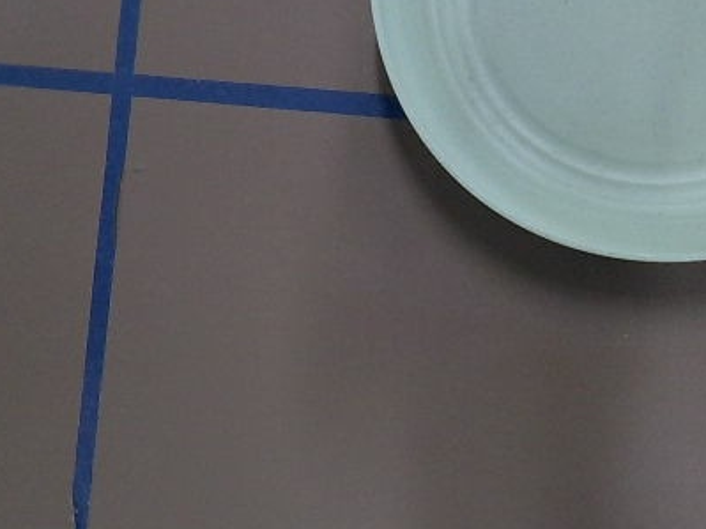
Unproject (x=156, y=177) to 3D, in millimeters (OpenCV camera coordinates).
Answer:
(-91, -40, 390)

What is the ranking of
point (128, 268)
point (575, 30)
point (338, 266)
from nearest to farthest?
1. point (575, 30)
2. point (338, 266)
3. point (128, 268)

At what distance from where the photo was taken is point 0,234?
0.412 meters

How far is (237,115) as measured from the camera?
1.242 feet

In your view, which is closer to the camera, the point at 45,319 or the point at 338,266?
the point at 338,266

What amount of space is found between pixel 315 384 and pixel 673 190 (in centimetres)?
17.5

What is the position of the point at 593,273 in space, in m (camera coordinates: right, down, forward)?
(0.101, 0.004, 0.337)

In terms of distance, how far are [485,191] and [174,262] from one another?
15.5cm

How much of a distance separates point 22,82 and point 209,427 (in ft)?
0.621

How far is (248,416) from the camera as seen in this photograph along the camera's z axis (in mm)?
379

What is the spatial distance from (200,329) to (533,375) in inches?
6.08

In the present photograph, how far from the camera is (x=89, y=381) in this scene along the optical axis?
40.0 centimetres

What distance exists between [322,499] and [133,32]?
23.3cm

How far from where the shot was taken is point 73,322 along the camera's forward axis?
402 millimetres

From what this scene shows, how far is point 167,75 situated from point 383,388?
17.5 centimetres

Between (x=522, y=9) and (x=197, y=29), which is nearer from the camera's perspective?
(x=522, y=9)

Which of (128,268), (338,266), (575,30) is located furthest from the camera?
(128,268)

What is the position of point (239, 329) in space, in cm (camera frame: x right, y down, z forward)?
(-5.2, 3.0, 37.9)

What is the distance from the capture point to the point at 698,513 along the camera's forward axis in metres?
0.326

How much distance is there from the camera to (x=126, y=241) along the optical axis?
1.293ft

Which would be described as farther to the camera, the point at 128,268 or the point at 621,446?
the point at 128,268

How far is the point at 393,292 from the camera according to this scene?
36.0cm

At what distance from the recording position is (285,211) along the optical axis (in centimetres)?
37.3
